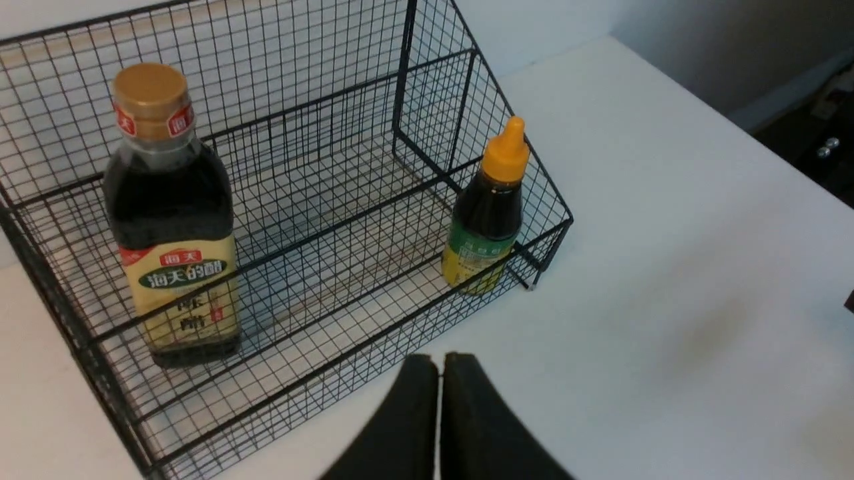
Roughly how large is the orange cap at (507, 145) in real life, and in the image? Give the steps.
Physical size ≈ 4.7 cm
Opposite edges: (499, 181), (515, 117)
Apparent size = sqrt((515 - 499)^2 + (181 - 117)^2) = 66 px
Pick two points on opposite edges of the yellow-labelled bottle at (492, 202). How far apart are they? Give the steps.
Physical size ≈ 4.9 cm
Opposite edges: (460, 195), (521, 210)
Apparent size = sqrt((521 - 460)^2 + (210 - 195)^2) = 63 px
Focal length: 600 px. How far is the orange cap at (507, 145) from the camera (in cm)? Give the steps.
Depth = focal length * physical size / apparent size = 600 * 4.7 / 66 = 42.7 cm
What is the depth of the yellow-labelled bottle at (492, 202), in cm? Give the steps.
Depth = focal length * physical size / apparent size = 600 * 4.9 / 63 = 46.7 cm
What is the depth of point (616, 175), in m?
0.703
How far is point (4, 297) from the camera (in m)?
0.504
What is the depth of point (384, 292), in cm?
55.3
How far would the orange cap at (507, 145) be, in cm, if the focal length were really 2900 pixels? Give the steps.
Depth = focal length * physical size / apparent size = 2900 * 4.7 / 66 = 206.5 cm
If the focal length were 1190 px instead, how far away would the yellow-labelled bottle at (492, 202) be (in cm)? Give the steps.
Depth = focal length * physical size / apparent size = 1190 * 4.9 / 63 = 92.6 cm
